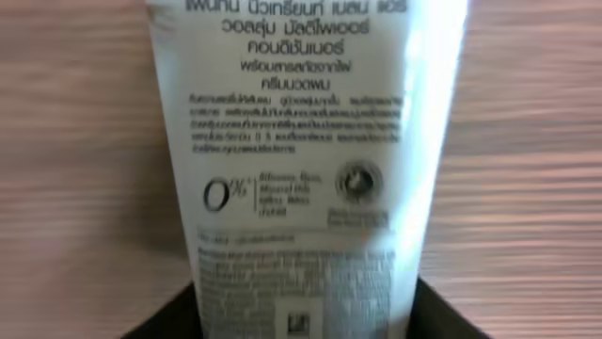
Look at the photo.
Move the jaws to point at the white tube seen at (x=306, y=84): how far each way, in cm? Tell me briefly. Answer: I'd say 0.2 cm right and 6.2 cm up.
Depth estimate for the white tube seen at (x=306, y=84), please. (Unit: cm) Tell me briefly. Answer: The camera is 5.4 cm from the white tube seen at (x=306, y=84).
